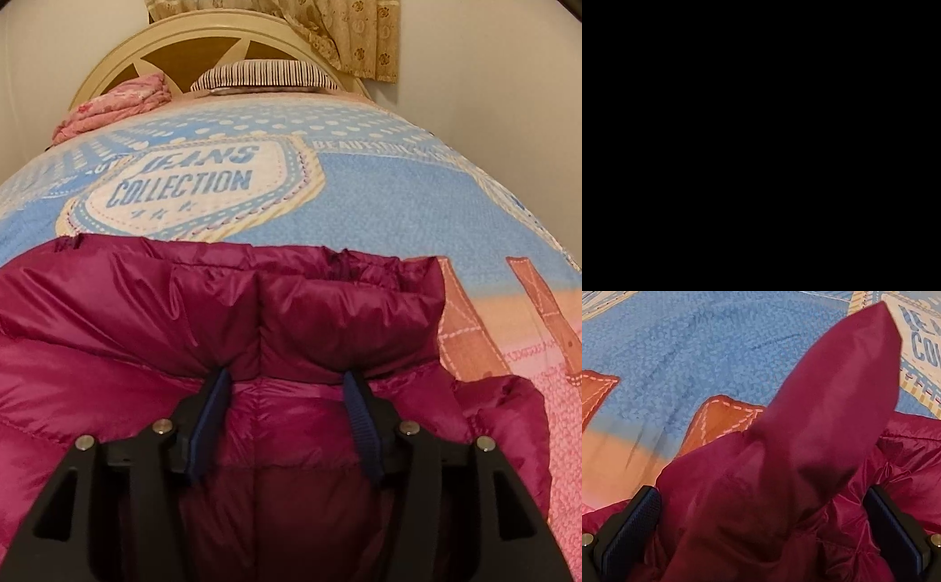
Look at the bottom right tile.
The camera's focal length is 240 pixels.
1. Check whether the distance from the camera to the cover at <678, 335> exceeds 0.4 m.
nope
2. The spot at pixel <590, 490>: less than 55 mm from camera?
nope
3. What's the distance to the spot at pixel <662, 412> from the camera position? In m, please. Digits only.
0.140
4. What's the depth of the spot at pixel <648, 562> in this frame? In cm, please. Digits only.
8.7
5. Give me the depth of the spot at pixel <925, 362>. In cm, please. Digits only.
19.9
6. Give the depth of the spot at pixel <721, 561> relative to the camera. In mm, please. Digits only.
70
